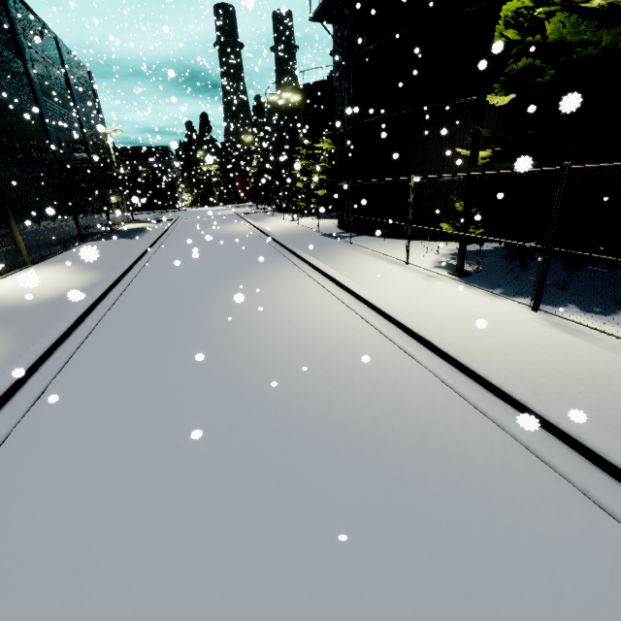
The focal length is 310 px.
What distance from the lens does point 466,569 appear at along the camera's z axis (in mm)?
2674

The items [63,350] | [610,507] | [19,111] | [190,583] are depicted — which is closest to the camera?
[190,583]

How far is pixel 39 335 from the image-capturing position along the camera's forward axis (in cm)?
843

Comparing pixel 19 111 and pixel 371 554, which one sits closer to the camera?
pixel 371 554

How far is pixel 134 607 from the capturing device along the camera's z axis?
256 centimetres

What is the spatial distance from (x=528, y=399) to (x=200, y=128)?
7080cm

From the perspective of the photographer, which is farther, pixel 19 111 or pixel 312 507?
pixel 19 111

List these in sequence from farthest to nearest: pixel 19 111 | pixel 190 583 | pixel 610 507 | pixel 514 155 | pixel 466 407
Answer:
1. pixel 19 111
2. pixel 514 155
3. pixel 466 407
4. pixel 610 507
5. pixel 190 583

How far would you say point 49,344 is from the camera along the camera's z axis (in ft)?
21.9

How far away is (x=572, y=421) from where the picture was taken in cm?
377

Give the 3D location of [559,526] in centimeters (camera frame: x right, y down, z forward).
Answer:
(237, 205, 295)

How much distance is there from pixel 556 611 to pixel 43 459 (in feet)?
18.6

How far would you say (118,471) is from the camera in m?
3.84

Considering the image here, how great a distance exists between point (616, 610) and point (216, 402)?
470 centimetres

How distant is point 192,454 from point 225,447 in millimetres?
415

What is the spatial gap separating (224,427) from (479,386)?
3924mm

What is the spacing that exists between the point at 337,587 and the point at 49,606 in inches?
94.8

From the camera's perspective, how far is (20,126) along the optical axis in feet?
57.7

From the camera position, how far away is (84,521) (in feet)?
10.7

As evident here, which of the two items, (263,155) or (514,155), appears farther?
(263,155)

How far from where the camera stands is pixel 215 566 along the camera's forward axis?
280 centimetres

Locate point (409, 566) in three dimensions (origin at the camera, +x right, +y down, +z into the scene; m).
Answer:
(0.87, 2.24, 2.72)

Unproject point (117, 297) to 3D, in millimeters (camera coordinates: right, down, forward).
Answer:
(-6416, -436, 10344)
